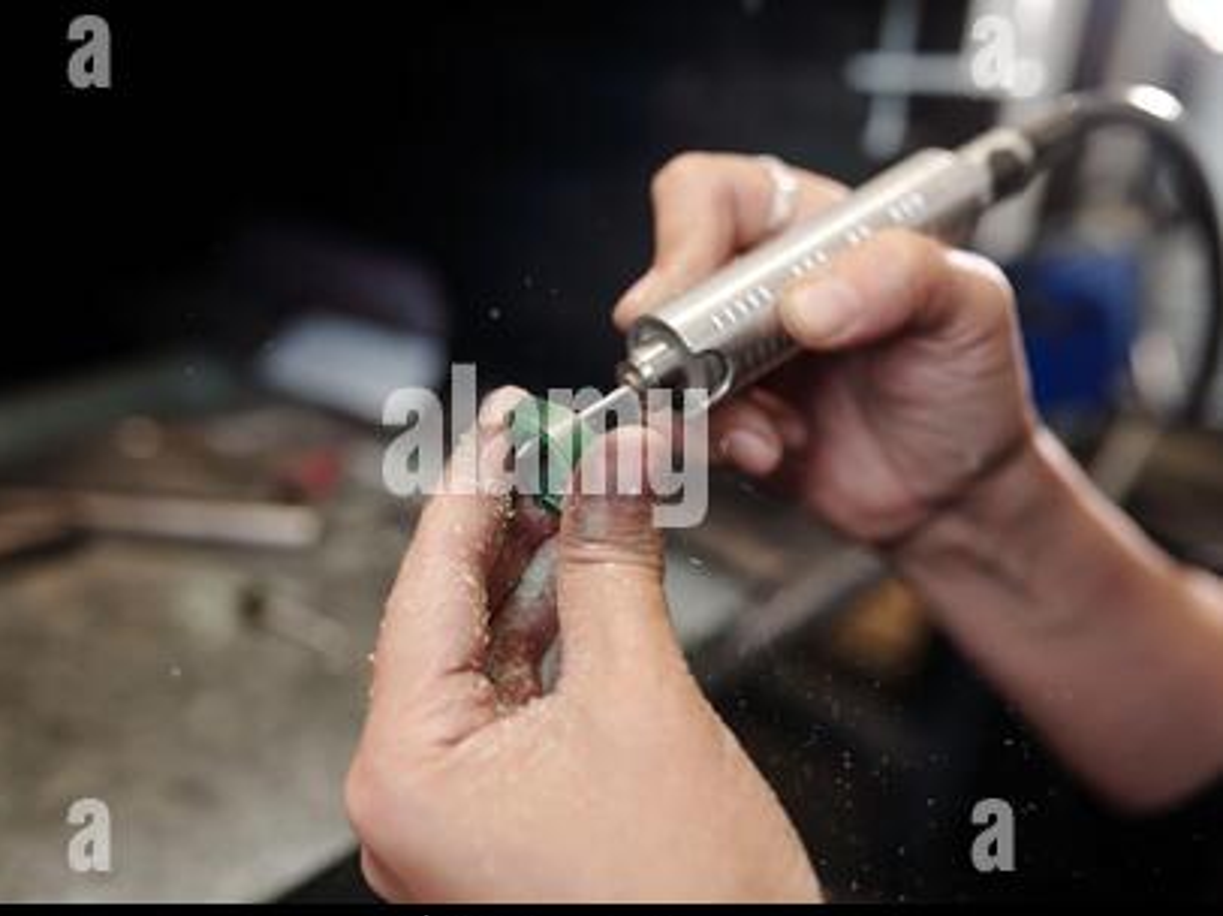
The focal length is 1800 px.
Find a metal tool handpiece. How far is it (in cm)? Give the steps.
Location: (751, 284)
Endpoints: (622, 384), (1022, 137)
Apparent size = sqrt((1022 - 622)^2 + (384 - 137)^2) = 470 px
Physical size ≈ 12.5 cm
Distance from the camera = focal length * physical size / apparent size = 1800 * 12.5 / 470 = 47.9 cm
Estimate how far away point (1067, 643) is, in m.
0.620
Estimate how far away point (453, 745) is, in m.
0.417
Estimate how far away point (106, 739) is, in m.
0.627
